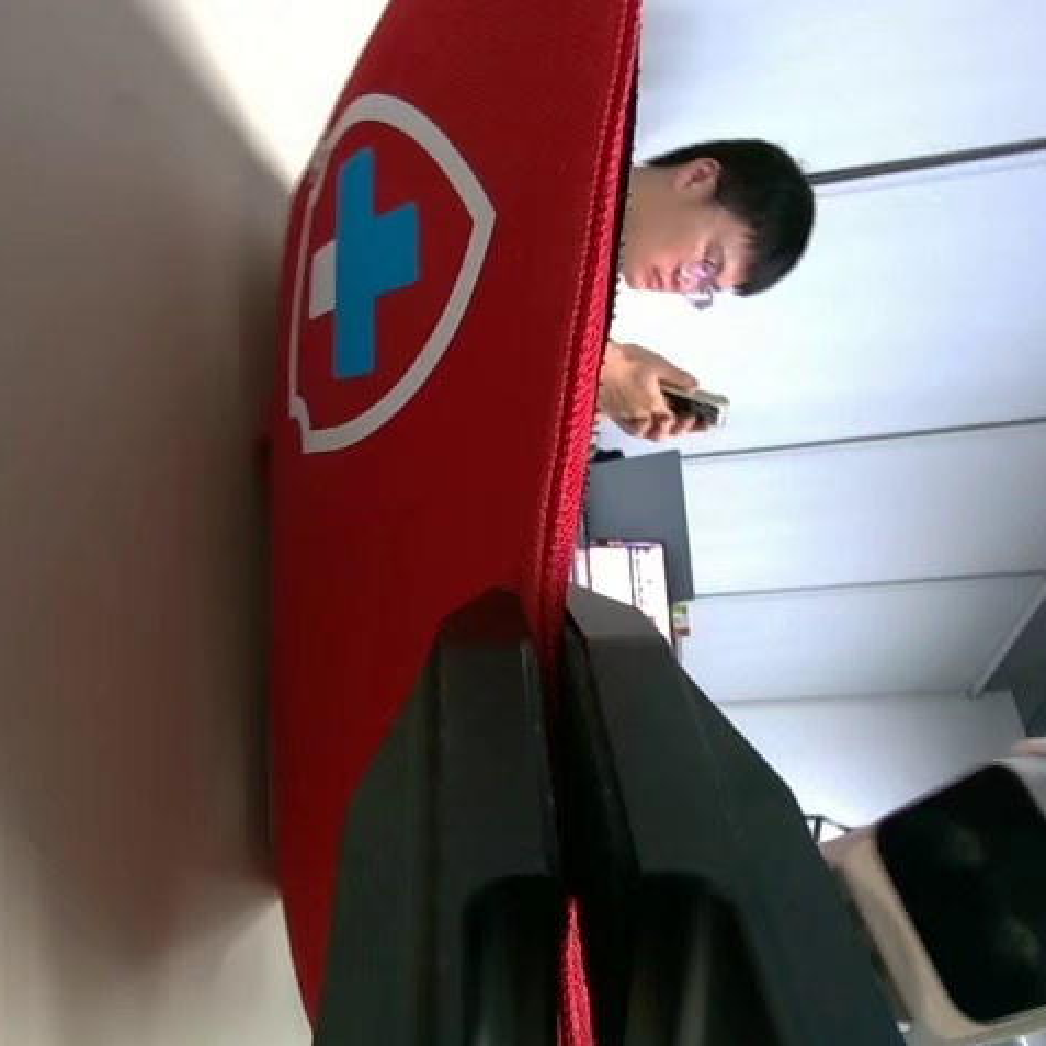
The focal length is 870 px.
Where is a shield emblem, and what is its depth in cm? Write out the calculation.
Position in the image: (398, 213)
Opposite edges: (348, 446), (421, 112)
Apparent size = sqrt((421 - 348)^2 + (446 - 112)^2) = 342 px
Physical size: about 5.1 cm
Distance from the camera = focal length * physical size / apparent size = 870 * 5.1 / 342 = 13.0 cm
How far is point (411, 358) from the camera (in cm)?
12.3
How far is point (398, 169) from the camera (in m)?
0.128
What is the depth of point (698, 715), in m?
0.070
